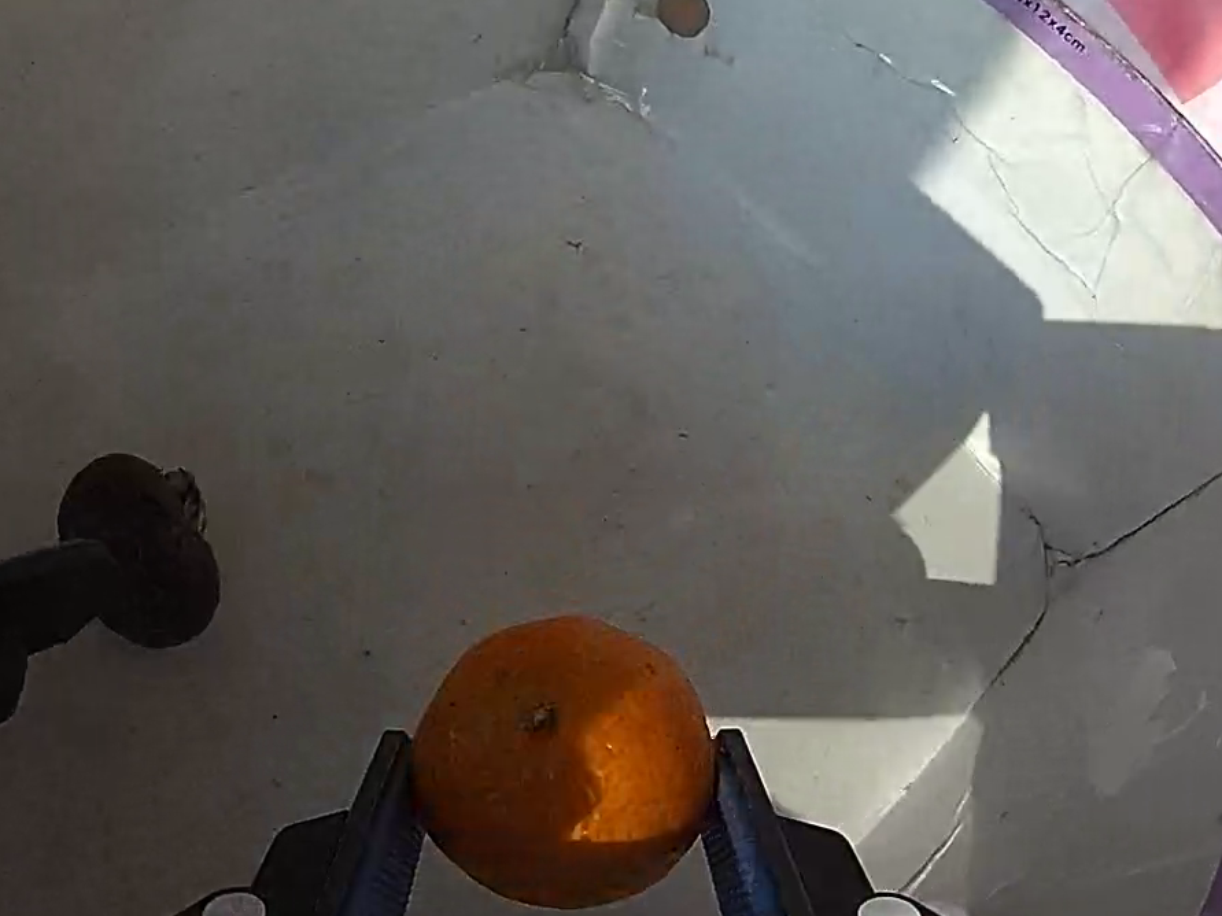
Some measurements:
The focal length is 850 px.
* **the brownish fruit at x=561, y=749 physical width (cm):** 3.9
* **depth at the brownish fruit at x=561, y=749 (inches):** 4.0
